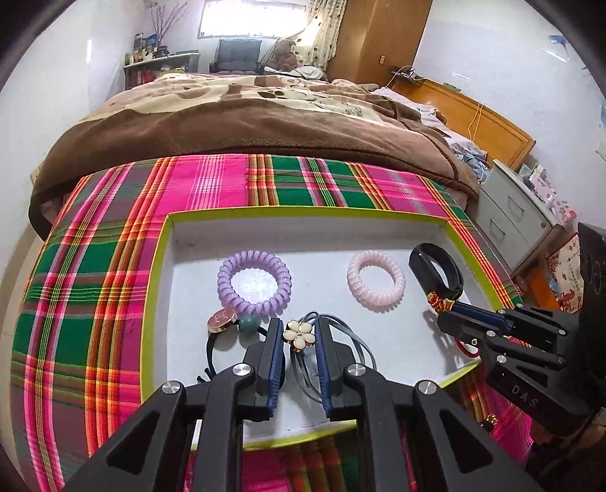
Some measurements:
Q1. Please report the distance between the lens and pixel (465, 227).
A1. I'd say 296 millimeters.

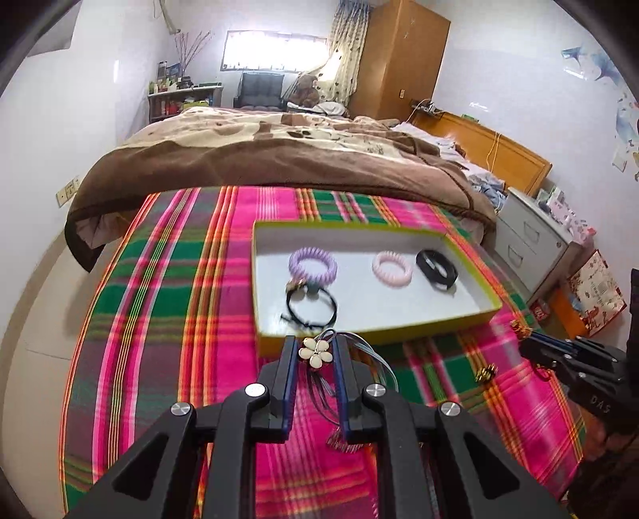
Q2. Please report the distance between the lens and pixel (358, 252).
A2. I'd say 307 millimeters.

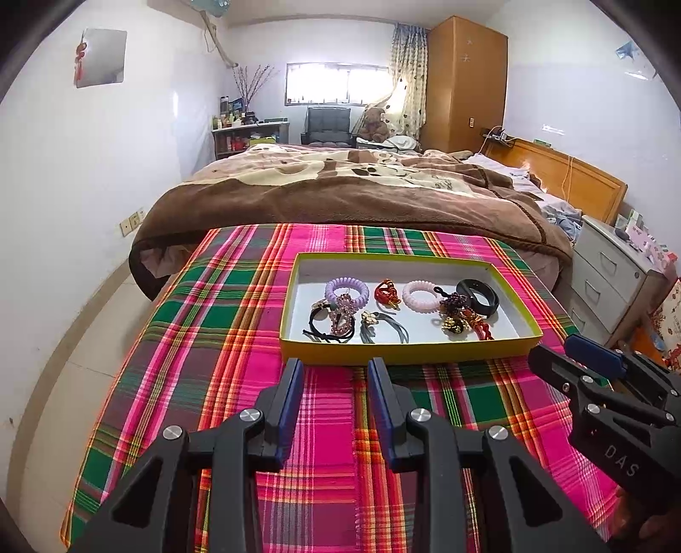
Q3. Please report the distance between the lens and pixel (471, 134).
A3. I'd say 1769 millimeters.

